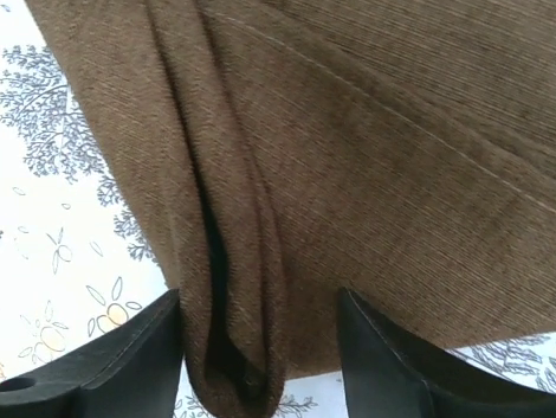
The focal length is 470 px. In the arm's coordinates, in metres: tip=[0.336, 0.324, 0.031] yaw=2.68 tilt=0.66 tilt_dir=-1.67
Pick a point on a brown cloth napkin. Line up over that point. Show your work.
Brown cloth napkin: at (402, 127)
Spot straight below the gripper: (261, 299)
Gap right in the image ≈ 0.040 m
Gap up in the image ≈ 0.054 m
Image right, in the arm's axes = (cos(yaw), sin(yaw)) = (cos(2.68), sin(2.68)) = (-0.895, 0.445)
Image up, in the arm's axes = (-sin(yaw), cos(yaw)) = (-0.445, -0.895)
Move = gap right × image right + gap up × image up = 0.040 × (-0.895, 0.445) + 0.054 × (-0.445, -0.895) = (-0.060, -0.031) m
Target = tip + move = (0.336, 0.324) + (-0.060, -0.031) = (0.276, 0.293) m
Length of the move = √((-0.060)² + (-0.031)²) = 0.068 m
Lined up already (within 0.02 m)? 0.068 ≥ 0.02, so no
